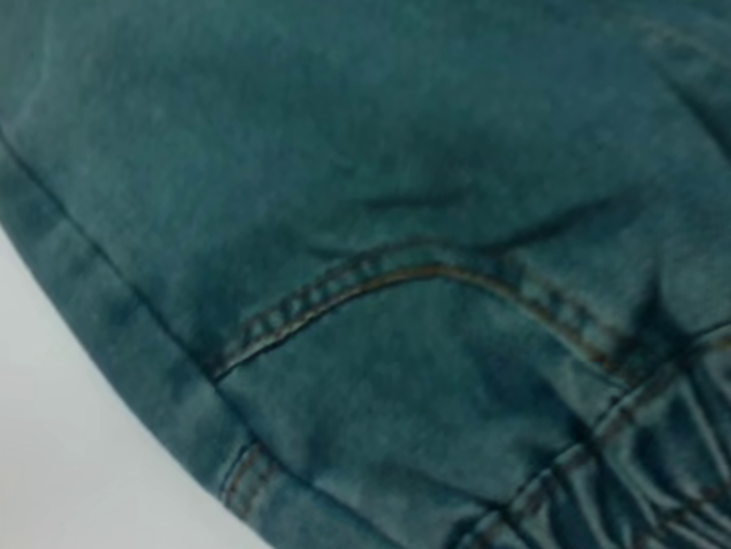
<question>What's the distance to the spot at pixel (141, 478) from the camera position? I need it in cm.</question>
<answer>around 26.3 centimeters</answer>
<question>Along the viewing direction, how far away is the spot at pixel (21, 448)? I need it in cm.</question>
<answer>around 27.8 centimeters</answer>
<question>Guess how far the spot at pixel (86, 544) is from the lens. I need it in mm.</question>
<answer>around 263 millimeters</answer>
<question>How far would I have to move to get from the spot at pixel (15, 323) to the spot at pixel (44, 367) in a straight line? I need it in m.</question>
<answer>around 0.018 meters</answer>
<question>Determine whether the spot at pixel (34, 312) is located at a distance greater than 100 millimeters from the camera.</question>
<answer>yes</answer>
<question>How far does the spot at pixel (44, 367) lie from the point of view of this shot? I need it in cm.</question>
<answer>around 28.2 centimeters</answer>
